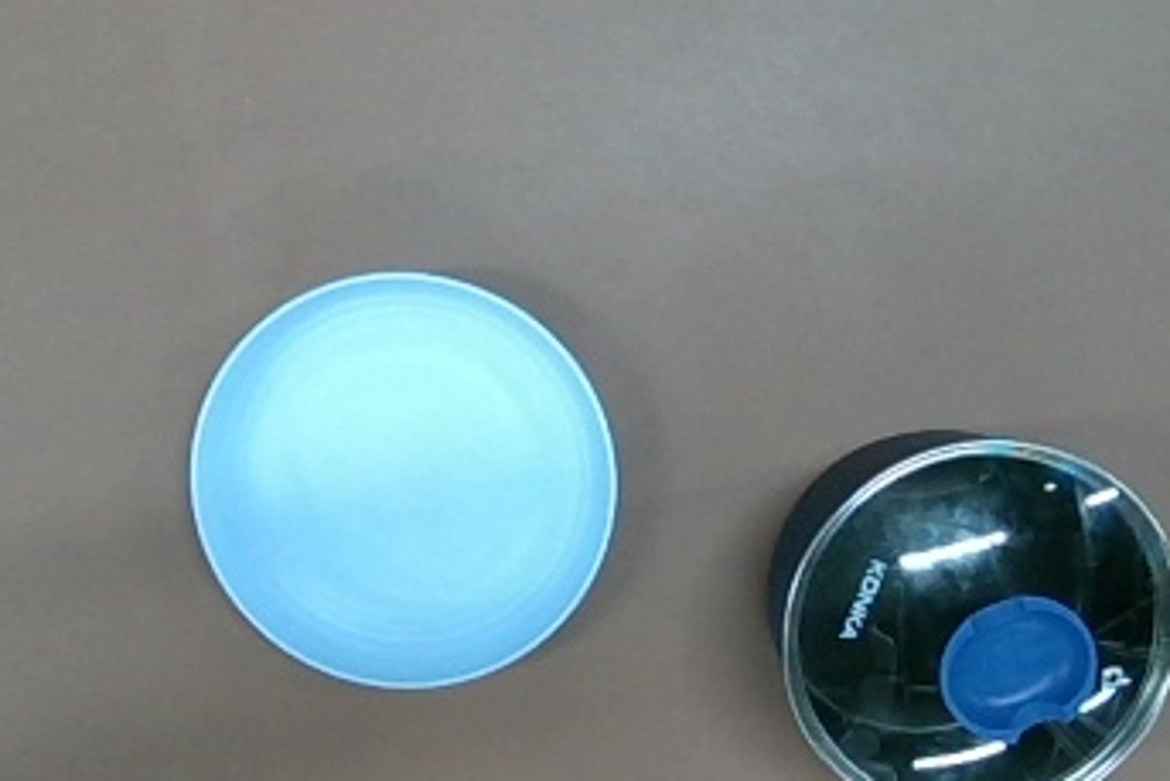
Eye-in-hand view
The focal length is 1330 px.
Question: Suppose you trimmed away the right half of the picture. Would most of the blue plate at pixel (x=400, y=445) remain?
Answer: Yes.

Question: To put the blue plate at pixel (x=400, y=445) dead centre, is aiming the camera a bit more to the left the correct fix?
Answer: Yes.

